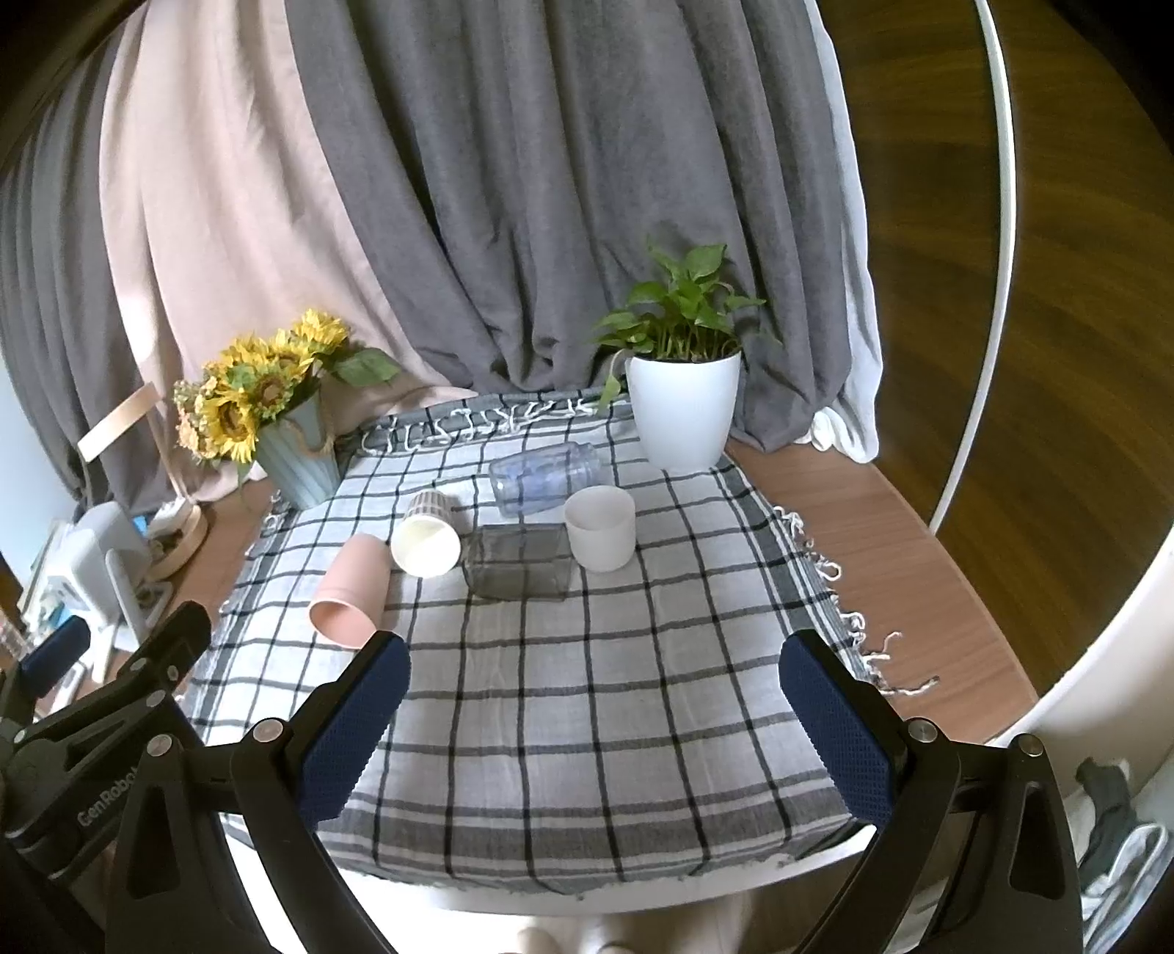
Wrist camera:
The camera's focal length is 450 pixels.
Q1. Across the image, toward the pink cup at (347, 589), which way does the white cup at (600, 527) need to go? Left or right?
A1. left

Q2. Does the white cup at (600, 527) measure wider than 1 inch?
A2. yes

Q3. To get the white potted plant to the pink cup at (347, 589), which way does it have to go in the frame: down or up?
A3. down

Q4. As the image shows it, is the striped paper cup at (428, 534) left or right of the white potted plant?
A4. left

